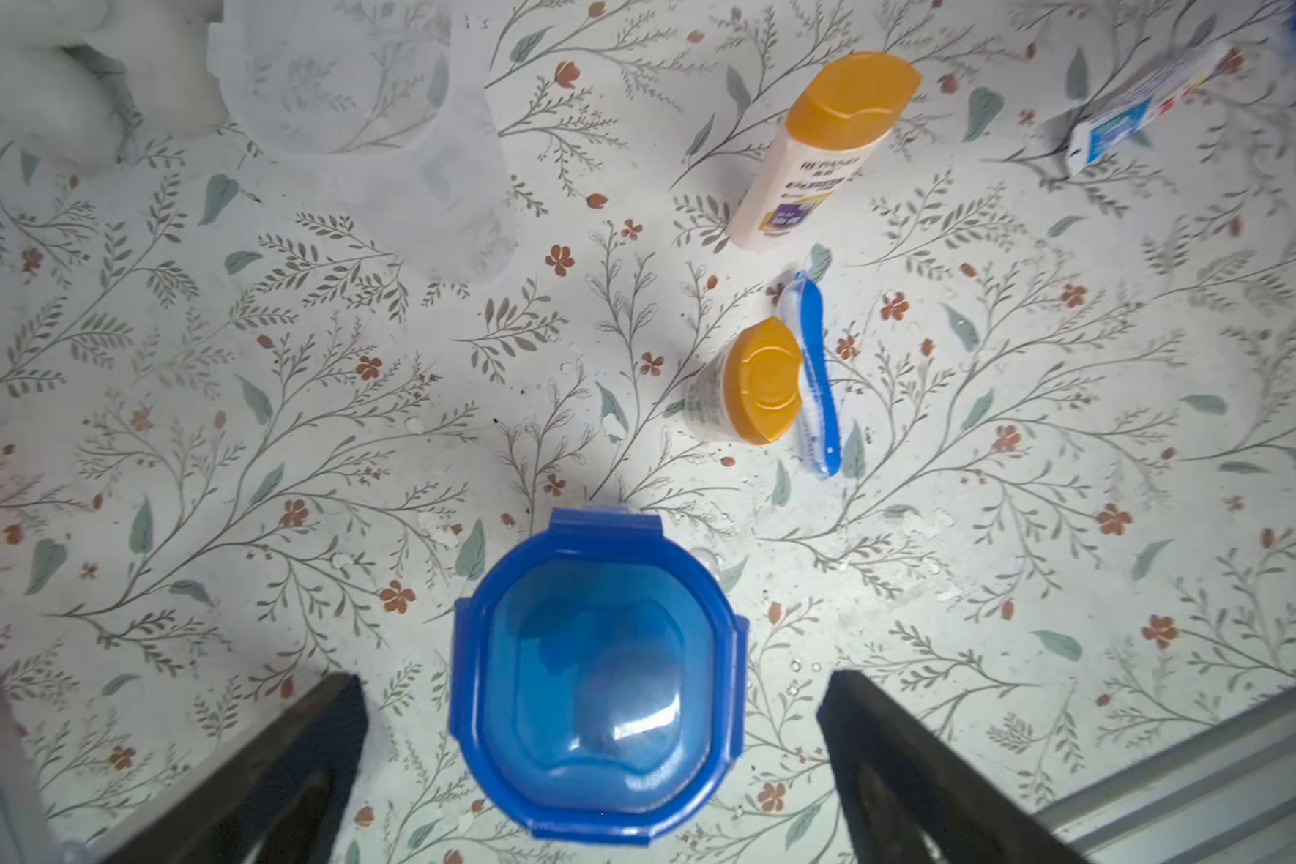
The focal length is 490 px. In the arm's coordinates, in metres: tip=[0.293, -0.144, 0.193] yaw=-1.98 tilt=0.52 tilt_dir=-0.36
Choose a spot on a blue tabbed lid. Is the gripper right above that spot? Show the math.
Blue tabbed lid: pixel (600, 630)
Going straight down, the gripper lands at: (613, 621)
Gap right in the image ≈ -0.004 m
Gap up in the image ≈ -0.003 m
Image right, in the arm's axes = (cos(yaw), sin(yaw)) = (cos(-1.98), sin(-1.98)) = (-0.398, -0.917)
Image up, in the arm's axes = (-sin(yaw), cos(yaw)) = (0.917, -0.398)
Move = gap right * image right + gap up * image up = -0.004 * (-0.398, -0.917) + (-0.003) * (0.917, -0.398) = (-0.001, 0.005) m
New position = tip + move = (0.293, -0.144) + (-0.001, 0.005) = (0.292, -0.139) m
Length of the move = sqrt((-0.001)^2 + 0.005^2) = 0.005 m
Lined up (within 0.02 m)? 0.005 < 0.02, so yes
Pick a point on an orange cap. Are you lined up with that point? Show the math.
Orange cap: pixel (854, 99)
Going straight down, the gripper lands at: (613, 621)
Gap right in the image ≈ 0.088 m
Gap up in the image ≈ 0.164 m
Image right, in the arm's axes = (cos(yaw), sin(yaw)) = (cos(-1.98), sin(-1.98)) = (-0.398, -0.917)
Image up, in the arm's axes = (-sin(yaw), cos(yaw)) = (0.917, -0.398)
Move = gap right * image right + gap up * image up = 0.088 * (-0.398, -0.917) + 0.164 * (0.917, -0.398) = (0.115, -0.146) m
New position = tip + move = (0.293, -0.144) + (0.115, -0.146) = (0.408, -0.290) m
Length of the move = sqrt(0.115^2 + (-0.146)^2) = 0.186 m
Lined up (within 0.02 m)? 0.186 >= 0.02, so no
